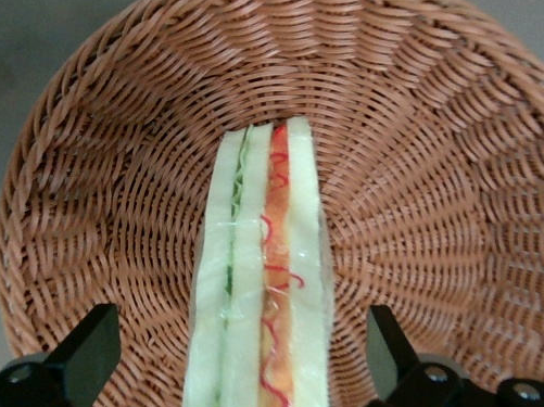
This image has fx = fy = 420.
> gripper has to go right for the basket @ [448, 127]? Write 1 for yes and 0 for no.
1
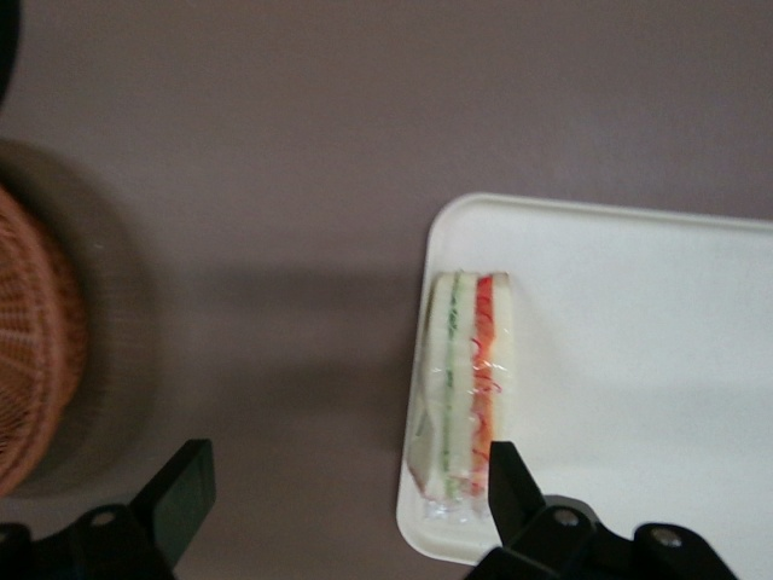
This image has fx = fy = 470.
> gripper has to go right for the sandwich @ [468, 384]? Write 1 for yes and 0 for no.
1
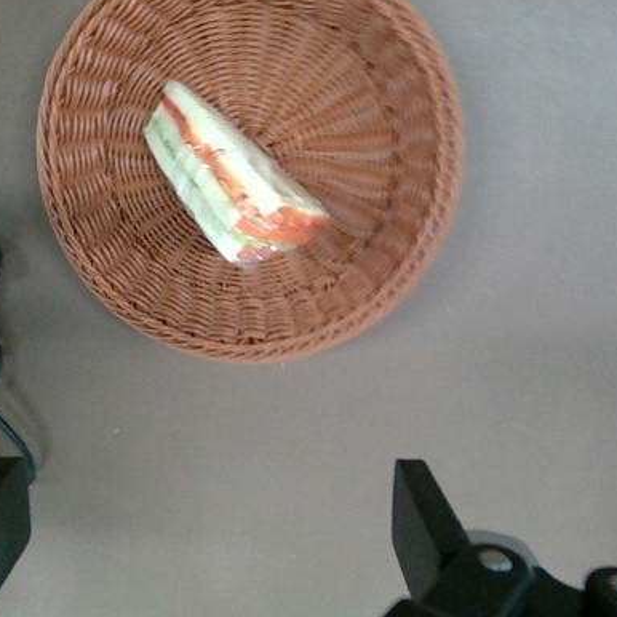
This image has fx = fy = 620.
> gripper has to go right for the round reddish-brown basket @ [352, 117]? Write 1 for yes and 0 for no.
1
